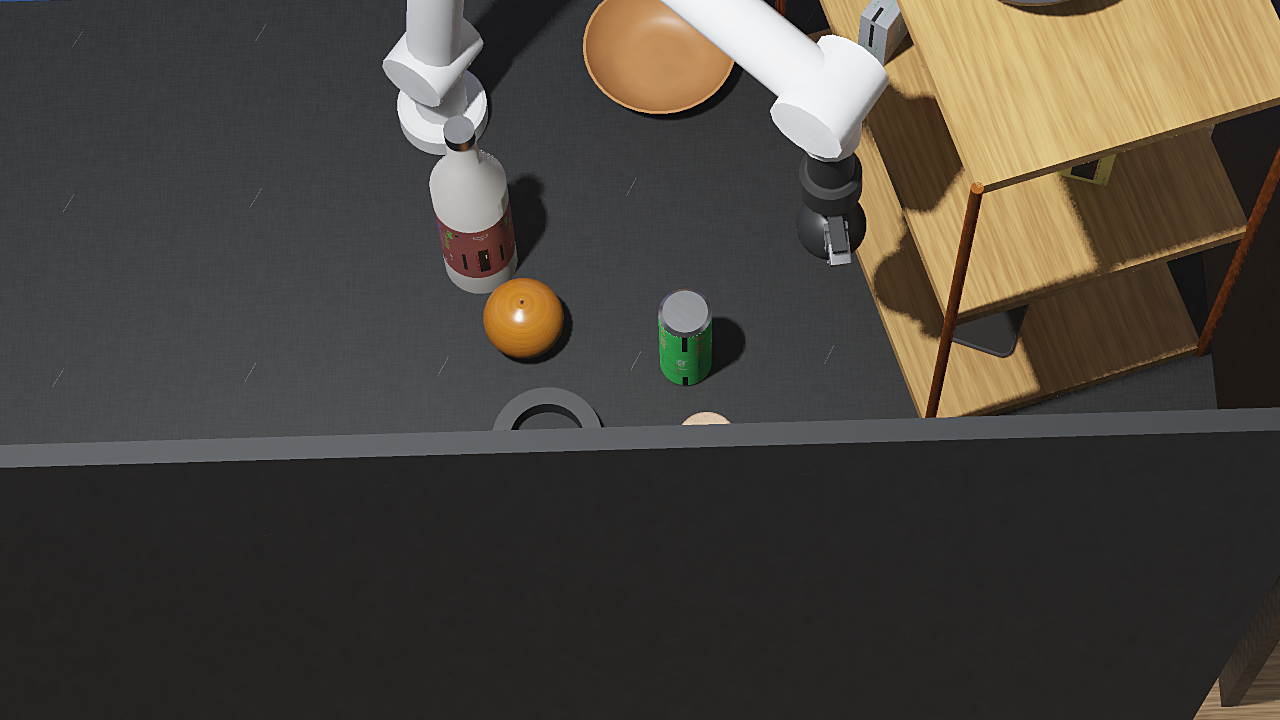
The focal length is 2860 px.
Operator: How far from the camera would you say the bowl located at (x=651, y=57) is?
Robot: 10.1 ft
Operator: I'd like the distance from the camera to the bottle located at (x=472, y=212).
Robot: 9.2 ft
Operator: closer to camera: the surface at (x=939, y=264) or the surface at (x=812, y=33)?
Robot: The surface at (x=939, y=264)
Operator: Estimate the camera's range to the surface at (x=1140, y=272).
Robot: 9.7 ft
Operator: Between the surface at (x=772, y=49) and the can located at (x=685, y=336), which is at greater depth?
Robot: The can located at (x=685, y=336)
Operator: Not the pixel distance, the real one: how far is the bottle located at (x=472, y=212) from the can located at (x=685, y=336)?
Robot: 0.8 ft
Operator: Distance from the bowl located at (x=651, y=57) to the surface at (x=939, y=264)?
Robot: 1.8 ft
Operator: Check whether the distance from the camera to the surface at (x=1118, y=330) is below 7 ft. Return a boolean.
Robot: False
